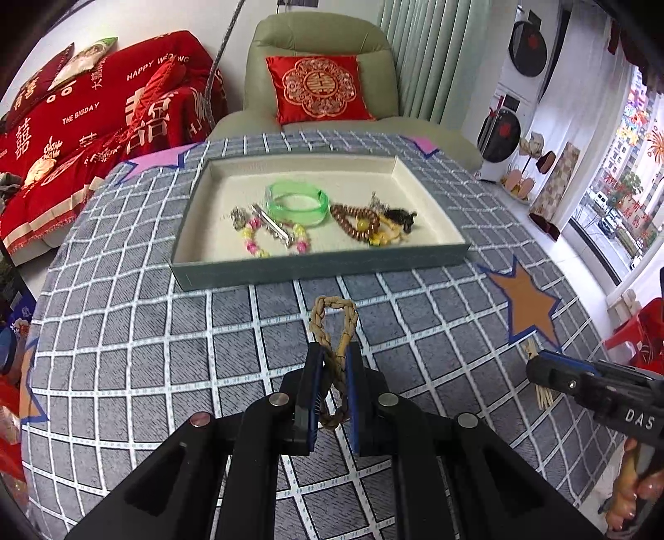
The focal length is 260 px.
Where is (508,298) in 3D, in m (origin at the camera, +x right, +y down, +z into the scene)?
(0.201, 0.017, 0.247)

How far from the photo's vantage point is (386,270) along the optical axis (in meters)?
0.24

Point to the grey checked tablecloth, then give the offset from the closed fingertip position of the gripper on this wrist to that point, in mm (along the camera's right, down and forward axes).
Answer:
[233,332], offset (-79, 3, 56)

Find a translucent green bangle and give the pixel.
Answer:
(297,204)

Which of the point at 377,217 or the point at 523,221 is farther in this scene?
the point at 523,221

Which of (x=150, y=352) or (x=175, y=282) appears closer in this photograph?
(x=150, y=352)

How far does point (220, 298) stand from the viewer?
0.670ft

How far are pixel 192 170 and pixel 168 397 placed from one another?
13.66 inches

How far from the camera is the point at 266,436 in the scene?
6.1 cm

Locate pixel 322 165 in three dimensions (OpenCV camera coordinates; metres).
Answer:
(-0.018, -0.175, 0.351)

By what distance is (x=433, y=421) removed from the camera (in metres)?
0.07

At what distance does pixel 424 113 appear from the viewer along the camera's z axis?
3.393 feet

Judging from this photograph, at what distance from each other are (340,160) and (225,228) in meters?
0.20

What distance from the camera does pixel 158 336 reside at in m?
0.17

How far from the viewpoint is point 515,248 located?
12.51 inches

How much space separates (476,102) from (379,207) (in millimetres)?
1199

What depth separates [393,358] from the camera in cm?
19.0

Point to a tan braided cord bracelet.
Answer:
(334, 328)

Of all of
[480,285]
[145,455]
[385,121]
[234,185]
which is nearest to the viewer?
[145,455]

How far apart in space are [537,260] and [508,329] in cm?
18.6
